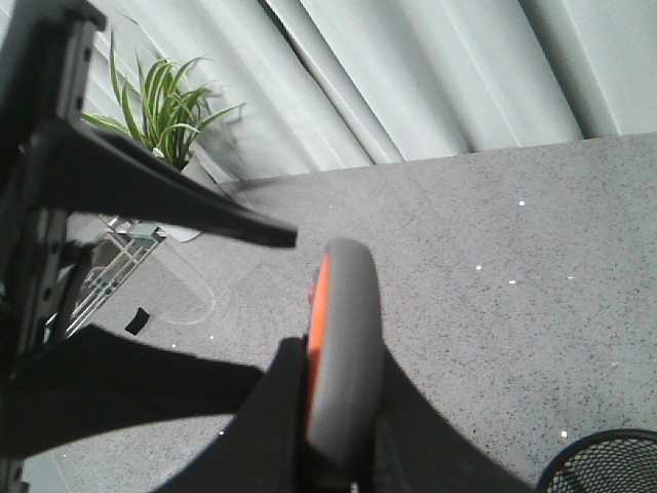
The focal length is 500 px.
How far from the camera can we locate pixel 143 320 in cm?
92.7

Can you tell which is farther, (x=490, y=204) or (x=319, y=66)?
(x=319, y=66)

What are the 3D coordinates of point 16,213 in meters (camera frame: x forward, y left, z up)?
(0.144, 0.089, 0.006)

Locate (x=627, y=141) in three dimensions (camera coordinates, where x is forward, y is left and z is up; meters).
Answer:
(0.527, -0.307, 0.098)

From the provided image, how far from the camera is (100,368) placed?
14.3cm

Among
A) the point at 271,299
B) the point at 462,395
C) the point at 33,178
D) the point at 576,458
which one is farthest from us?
the point at 271,299

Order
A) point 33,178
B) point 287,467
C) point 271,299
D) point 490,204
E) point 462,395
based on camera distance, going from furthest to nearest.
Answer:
point 271,299 → point 490,204 → point 462,395 → point 33,178 → point 287,467

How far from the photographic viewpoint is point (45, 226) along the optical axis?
0.499ft

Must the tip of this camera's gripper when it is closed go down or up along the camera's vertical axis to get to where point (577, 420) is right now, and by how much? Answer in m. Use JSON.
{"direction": "down", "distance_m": 0.097}

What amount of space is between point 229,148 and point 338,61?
46.0 centimetres

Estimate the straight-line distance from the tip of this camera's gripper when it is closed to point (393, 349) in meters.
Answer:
0.404

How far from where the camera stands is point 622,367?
1.193ft

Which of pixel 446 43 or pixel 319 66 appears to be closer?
pixel 446 43

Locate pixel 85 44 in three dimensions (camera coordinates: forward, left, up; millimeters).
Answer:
(145, 70, 55)

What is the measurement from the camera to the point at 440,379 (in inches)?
17.66

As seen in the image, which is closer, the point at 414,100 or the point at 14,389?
the point at 14,389

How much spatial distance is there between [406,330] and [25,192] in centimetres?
43.0

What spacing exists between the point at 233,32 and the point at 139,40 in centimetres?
29.7

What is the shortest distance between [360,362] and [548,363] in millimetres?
368

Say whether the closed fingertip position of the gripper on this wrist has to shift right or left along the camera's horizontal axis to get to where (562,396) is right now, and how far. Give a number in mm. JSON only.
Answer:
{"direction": "right", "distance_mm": 169}

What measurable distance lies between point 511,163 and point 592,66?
0.480 feet

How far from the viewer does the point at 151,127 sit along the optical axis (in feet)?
3.359

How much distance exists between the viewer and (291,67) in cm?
78.0

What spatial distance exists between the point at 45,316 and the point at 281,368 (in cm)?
10.8

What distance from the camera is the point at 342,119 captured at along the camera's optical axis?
0.827 m

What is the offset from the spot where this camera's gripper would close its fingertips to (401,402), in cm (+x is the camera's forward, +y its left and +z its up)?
(-3.4, -1.1, 0.4)

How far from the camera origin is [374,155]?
82.8 centimetres
